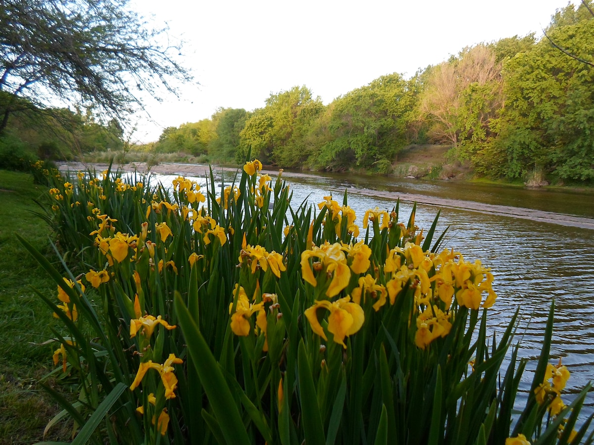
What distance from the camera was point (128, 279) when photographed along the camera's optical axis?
103cm

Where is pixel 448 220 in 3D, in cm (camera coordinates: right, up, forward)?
(332, 4, 791)

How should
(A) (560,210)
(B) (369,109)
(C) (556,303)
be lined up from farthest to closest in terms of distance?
(B) (369,109) → (A) (560,210) → (C) (556,303)

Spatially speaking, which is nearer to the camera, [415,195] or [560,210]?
[560,210]

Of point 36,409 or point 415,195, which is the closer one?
point 36,409

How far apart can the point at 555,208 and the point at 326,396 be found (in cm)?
1220

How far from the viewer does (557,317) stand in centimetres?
309

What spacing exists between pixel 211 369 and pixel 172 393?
277 millimetres

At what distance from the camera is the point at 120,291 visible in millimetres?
955

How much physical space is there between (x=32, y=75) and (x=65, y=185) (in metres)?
4.38

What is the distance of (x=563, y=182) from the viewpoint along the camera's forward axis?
61.0 feet

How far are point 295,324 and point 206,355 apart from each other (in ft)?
0.84

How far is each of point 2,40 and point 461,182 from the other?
69.5ft

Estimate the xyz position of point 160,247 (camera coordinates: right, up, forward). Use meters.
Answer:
(-0.49, -0.09, 1.31)

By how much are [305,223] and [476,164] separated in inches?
960

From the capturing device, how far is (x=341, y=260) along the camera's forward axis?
0.55 metres

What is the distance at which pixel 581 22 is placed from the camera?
17719 millimetres

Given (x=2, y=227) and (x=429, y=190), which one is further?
(x=429, y=190)

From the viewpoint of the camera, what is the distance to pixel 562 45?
18047 millimetres

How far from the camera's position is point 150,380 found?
0.74 metres

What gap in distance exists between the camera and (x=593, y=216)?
9.17 meters

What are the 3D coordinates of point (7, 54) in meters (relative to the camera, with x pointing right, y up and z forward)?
(-5.13, 2.98, 6.42)

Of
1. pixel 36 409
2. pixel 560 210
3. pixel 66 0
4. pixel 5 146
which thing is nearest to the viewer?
pixel 36 409
